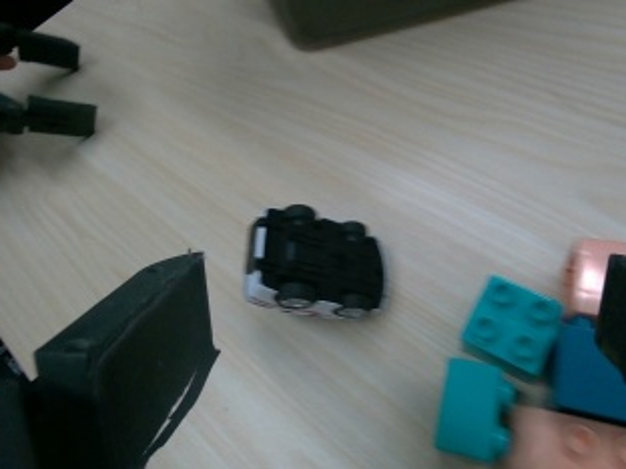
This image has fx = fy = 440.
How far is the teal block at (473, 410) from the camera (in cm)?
15.4
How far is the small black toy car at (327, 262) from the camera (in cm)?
20.3
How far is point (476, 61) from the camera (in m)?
0.276
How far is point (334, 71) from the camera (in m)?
0.299
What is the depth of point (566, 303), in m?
0.178
